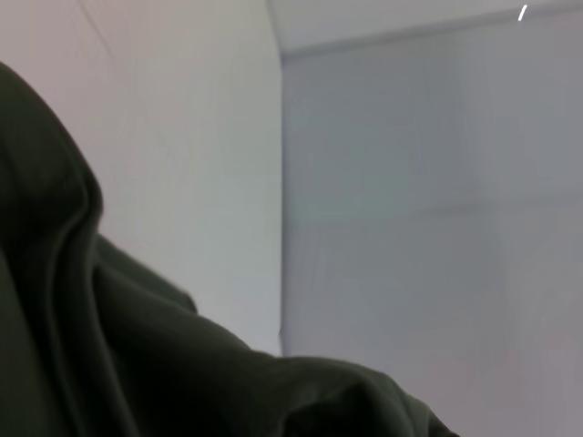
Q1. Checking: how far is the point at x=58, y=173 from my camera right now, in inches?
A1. 11.3

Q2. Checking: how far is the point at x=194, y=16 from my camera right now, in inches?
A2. 23.2

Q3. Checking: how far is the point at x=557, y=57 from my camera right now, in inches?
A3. 38.9

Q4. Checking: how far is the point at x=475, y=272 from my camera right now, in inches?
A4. 34.1

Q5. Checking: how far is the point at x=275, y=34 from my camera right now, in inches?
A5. 44.6

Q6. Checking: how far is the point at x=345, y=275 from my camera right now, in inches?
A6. 36.4

